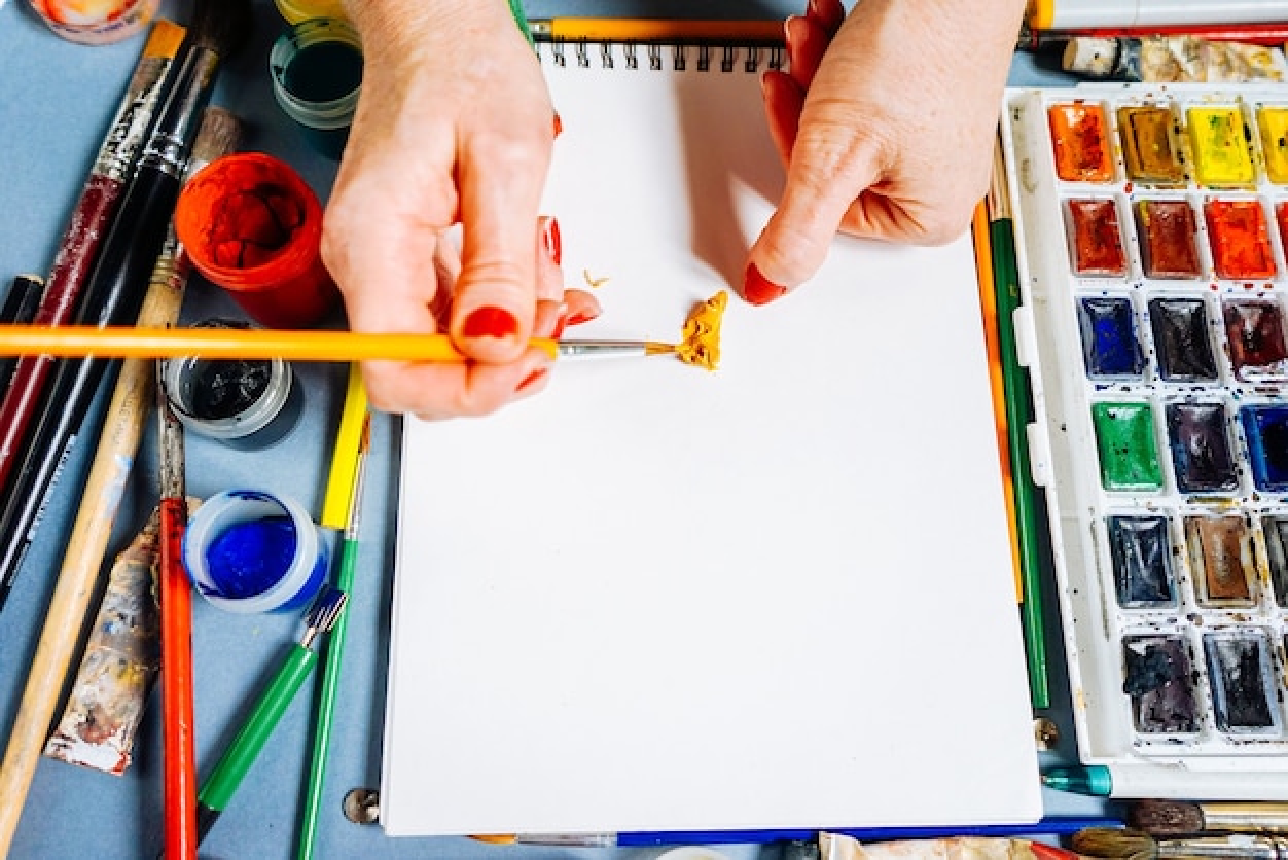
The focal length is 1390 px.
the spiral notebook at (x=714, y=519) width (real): 18.8 cm
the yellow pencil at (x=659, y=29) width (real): 0.7 cm
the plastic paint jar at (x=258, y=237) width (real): 4.3 cm
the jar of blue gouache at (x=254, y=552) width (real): 3.7 cm
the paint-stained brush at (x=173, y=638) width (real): 0.9 cm
